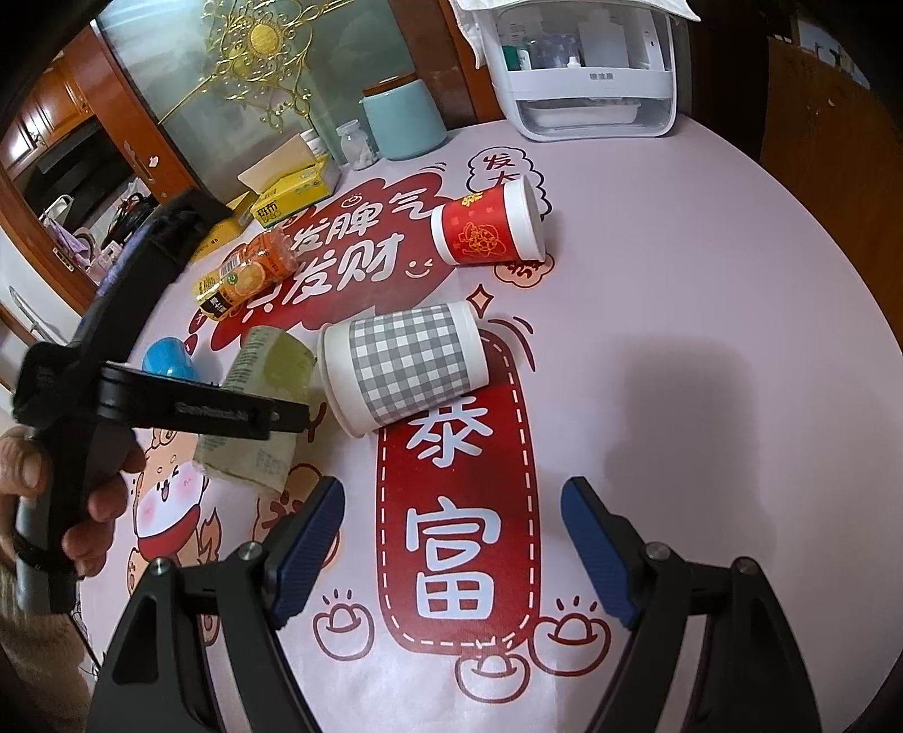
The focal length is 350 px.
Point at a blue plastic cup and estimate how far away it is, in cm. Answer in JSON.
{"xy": [169, 358], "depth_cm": 27.3}
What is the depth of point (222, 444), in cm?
16.0
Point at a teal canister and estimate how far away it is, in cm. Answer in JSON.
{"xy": [404, 118], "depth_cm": 38.2}
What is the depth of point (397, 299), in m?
0.281
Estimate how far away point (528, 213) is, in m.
0.208
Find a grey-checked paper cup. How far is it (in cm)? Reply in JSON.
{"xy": [404, 367], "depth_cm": 17.5}
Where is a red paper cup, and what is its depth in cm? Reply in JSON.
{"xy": [487, 228], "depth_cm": 22.5}
